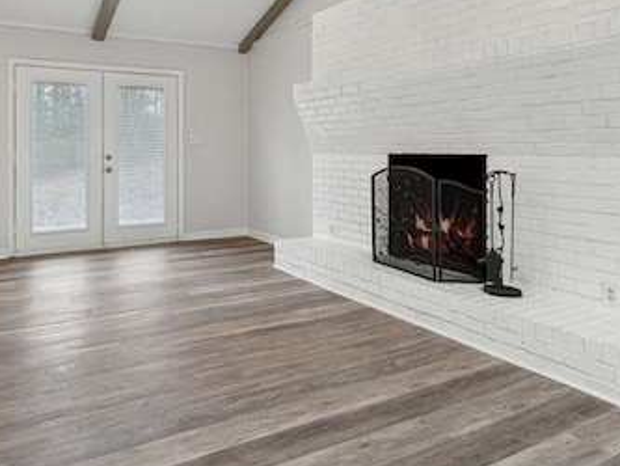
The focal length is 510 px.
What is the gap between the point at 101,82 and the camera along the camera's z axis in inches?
222

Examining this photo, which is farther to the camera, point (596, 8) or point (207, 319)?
point (207, 319)

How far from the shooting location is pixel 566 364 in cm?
285

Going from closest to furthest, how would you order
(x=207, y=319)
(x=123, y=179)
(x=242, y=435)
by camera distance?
1. (x=242, y=435)
2. (x=207, y=319)
3. (x=123, y=179)

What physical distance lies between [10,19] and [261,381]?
190 inches

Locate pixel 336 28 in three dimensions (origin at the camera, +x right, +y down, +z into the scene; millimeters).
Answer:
(235, -1986, 4785)

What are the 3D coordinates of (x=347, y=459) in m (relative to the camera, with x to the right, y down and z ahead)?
(0.12, 0.84, 2.10)

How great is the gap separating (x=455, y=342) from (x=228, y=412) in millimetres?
1588

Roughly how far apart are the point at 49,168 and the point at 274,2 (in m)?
3.22

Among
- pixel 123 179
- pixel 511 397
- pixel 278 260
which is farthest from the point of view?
pixel 123 179

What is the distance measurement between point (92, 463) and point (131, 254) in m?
3.88

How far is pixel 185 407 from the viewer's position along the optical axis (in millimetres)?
2426

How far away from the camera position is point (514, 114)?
3359 mm

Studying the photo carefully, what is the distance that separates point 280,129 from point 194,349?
11.9ft

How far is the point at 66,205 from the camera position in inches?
223

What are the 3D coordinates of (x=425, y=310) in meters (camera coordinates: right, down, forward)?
(0.74, 0.49, 3.60)

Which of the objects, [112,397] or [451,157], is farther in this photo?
[451,157]

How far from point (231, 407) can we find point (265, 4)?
15.3 ft

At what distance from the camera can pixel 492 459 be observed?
2.16 metres

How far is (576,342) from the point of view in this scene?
279 centimetres

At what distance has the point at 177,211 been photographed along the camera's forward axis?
6.43 meters

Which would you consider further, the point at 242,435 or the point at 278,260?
the point at 278,260

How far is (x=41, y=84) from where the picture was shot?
5333mm
